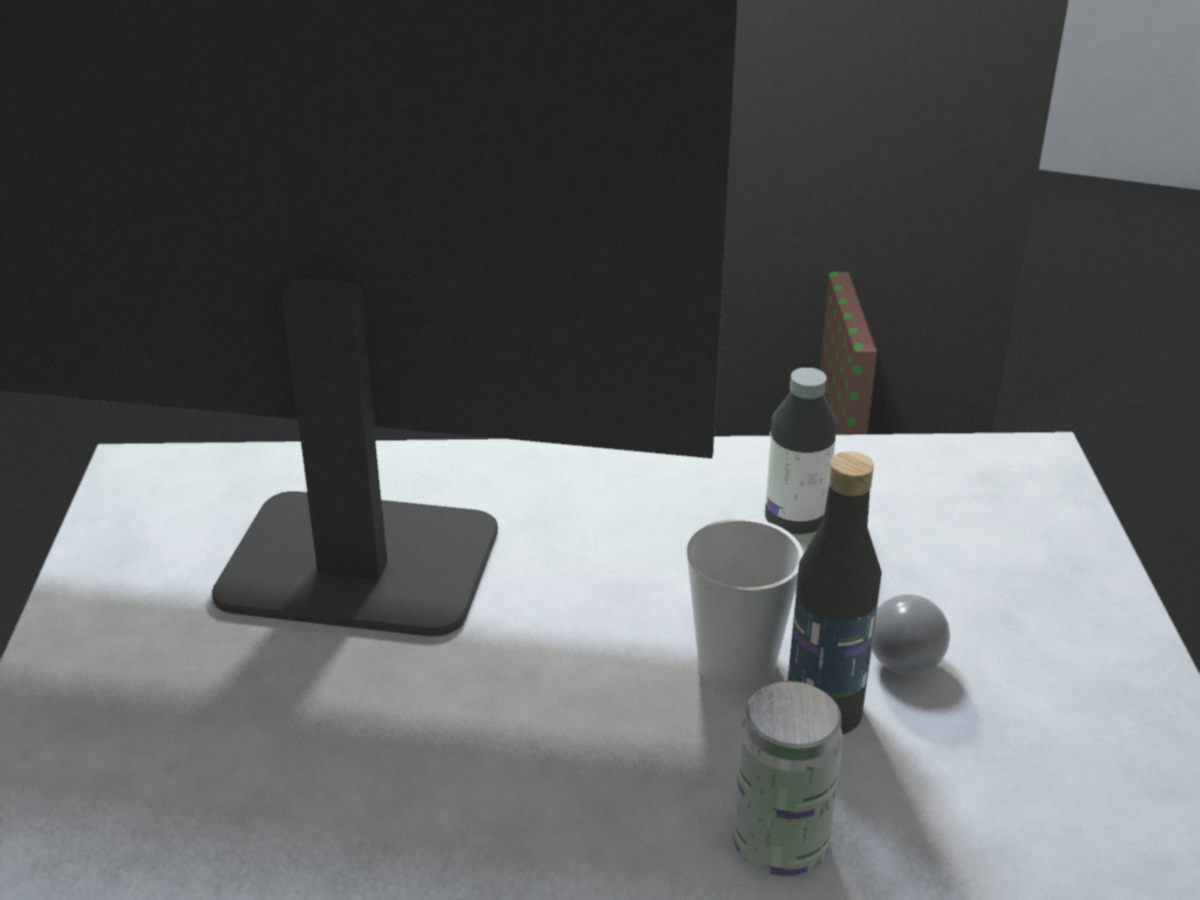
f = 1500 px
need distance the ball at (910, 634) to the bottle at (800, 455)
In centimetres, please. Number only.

21.1

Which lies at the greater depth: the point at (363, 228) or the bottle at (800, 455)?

bottle at (800, 455)

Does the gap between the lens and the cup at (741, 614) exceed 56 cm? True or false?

True.

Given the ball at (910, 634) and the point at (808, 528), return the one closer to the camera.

ball at (910, 634)

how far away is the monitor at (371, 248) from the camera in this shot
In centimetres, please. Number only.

113.4

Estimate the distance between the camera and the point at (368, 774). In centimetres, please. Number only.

110.8

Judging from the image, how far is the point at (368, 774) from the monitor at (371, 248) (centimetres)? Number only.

39.2

